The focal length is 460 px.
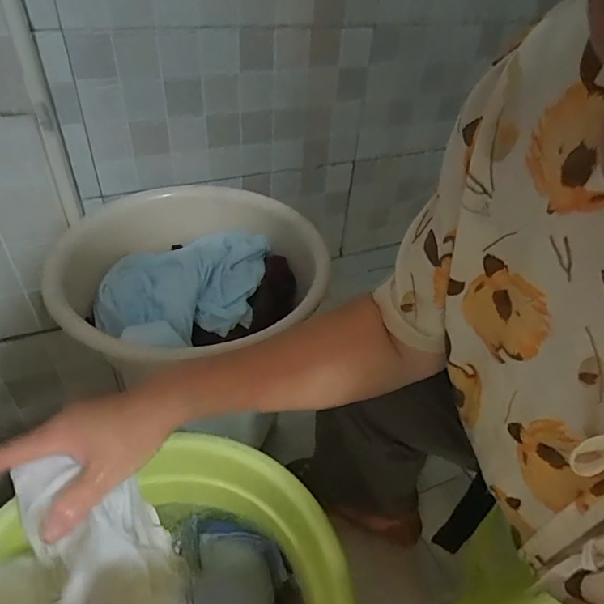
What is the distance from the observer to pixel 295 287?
60.0 centimetres

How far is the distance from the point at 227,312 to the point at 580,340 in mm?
373

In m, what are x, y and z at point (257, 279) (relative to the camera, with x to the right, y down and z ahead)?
(-0.055, -0.028, 0.569)

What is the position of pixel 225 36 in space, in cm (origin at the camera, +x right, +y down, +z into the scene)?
(-14.2, -49.4, 85.8)

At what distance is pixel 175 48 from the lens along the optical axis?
804 mm

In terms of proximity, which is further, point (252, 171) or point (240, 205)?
point (252, 171)

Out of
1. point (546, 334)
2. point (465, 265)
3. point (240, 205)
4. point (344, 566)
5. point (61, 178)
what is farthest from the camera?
point (240, 205)

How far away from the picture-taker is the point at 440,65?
112.6cm

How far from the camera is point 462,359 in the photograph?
0.347 m

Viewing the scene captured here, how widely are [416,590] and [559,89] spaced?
698mm

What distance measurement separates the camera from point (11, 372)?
66.4 cm

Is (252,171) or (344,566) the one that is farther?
(252,171)

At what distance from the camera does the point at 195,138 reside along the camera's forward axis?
0.896 metres

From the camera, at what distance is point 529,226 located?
0.263m

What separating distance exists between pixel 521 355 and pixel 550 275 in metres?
0.059

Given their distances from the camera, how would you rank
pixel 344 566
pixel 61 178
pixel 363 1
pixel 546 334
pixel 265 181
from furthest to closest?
pixel 265 181
pixel 363 1
pixel 61 178
pixel 344 566
pixel 546 334

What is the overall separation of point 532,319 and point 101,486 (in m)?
0.312

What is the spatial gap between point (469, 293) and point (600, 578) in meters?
0.176

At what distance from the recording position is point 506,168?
264 mm

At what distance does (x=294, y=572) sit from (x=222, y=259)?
36.7 centimetres

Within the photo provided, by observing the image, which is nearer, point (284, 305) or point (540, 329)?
point (540, 329)

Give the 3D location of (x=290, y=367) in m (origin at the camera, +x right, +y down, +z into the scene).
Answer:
(-0.010, 0.054, 0.382)

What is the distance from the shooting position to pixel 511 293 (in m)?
0.290
